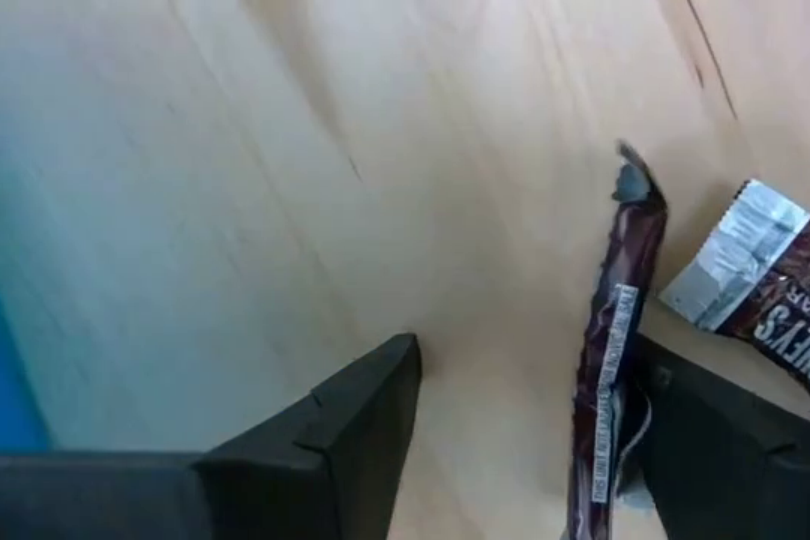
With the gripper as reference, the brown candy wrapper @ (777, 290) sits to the right.
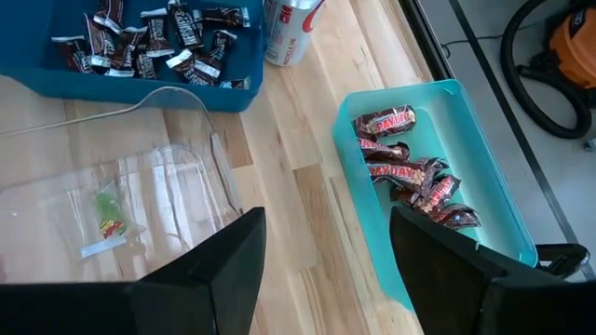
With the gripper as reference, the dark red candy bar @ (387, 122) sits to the right.
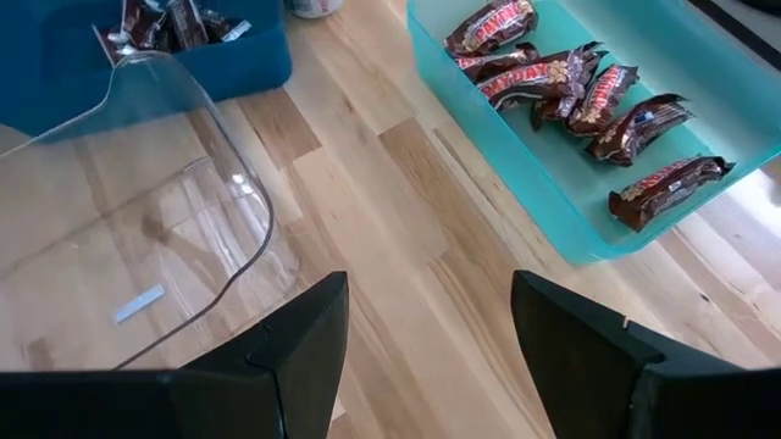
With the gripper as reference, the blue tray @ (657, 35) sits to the right.
